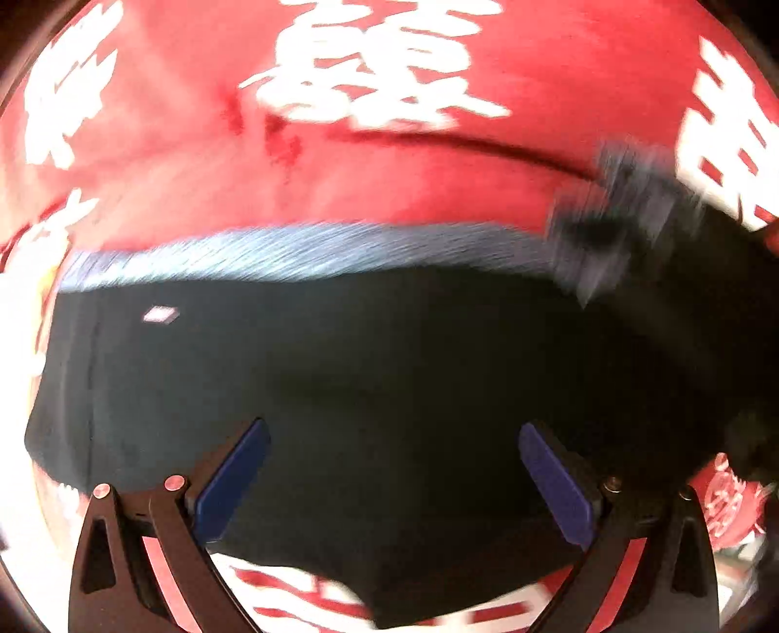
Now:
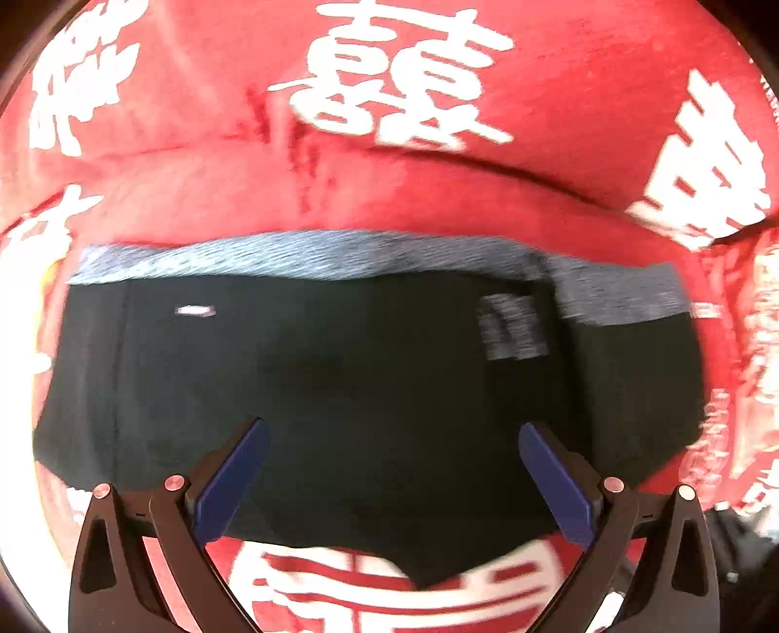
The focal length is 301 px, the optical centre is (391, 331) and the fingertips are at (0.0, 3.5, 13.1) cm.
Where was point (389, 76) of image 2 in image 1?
[362, 55]
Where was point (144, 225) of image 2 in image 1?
[128, 229]
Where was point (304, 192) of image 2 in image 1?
[284, 186]
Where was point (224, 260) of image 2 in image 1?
[189, 262]
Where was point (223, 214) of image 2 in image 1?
[198, 214]
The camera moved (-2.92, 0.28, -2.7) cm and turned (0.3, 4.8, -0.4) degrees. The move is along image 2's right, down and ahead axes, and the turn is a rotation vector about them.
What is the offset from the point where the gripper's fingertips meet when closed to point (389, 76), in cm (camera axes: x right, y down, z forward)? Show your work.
Same point in image 1: (362, 55)
Lens distortion: too large to triangulate
Depth by eye ≈ 16.7 cm
Right of the camera ≈ -0.1 cm
Down from the camera ≈ -19.5 cm
From the fingertips = (right, down, depth) − fingertips = (-0.1, -19.5, 16.7) − (0.0, 3.5, 13.1) = (-0.1, -23.0, 3.6) cm
Would closing now pinch that exact spot? no
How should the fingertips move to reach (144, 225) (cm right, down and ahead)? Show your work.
Same point in image 1: (128, 229)
Lens distortion: too large to triangulate
Depth by eye ≈ 17.8 cm
Right of the camera ≈ -21.0 cm
Down from the camera ≈ -9.1 cm
From the fingertips = (right, down, depth) − fingertips = (-21.0, -9.1, 17.8) − (0.0, 3.5, 13.1) = (-21.0, -12.6, 4.7) cm
Would closing now pinch that exact spot? no
